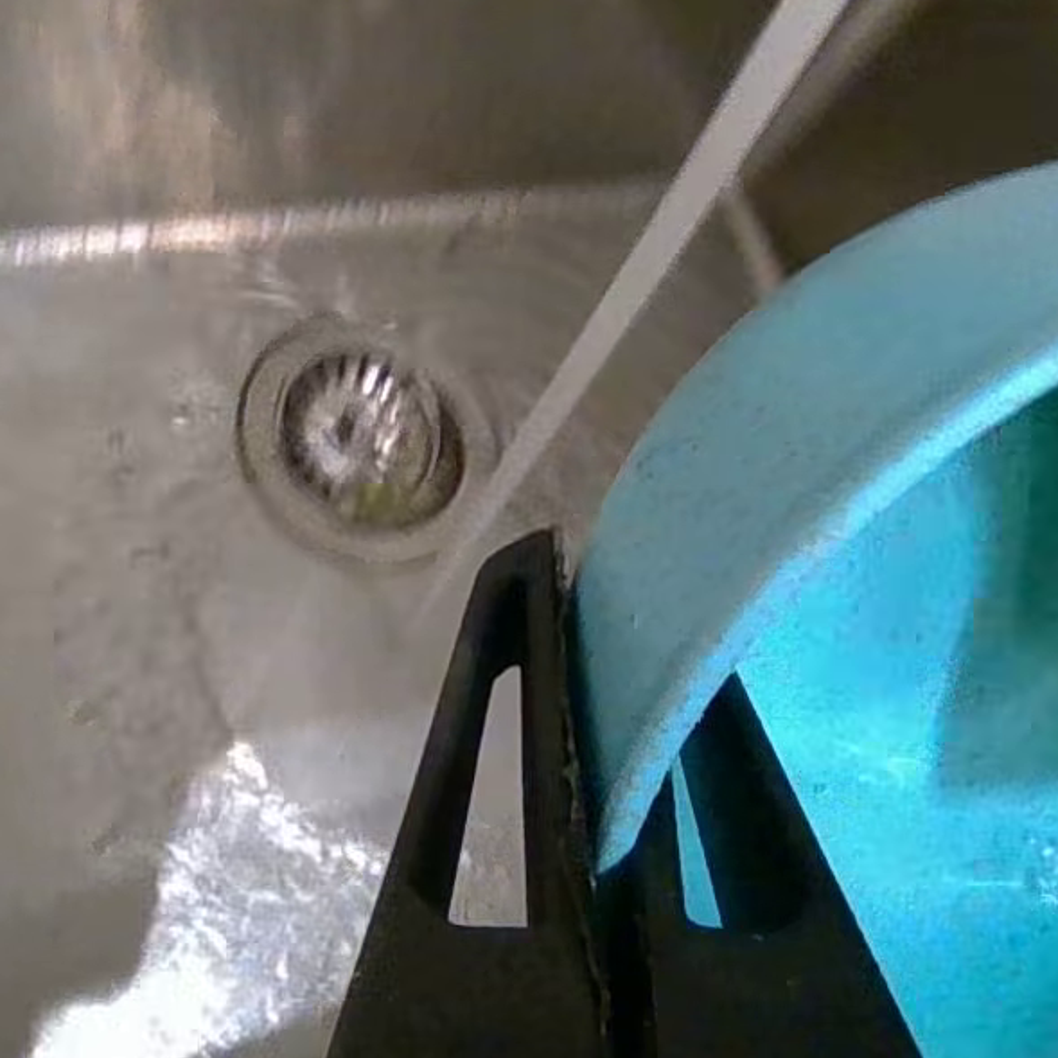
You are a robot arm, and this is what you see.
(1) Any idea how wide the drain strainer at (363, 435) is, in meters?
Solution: 0.102 meters.
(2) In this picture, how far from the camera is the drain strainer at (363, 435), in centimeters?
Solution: 50.0 centimeters.
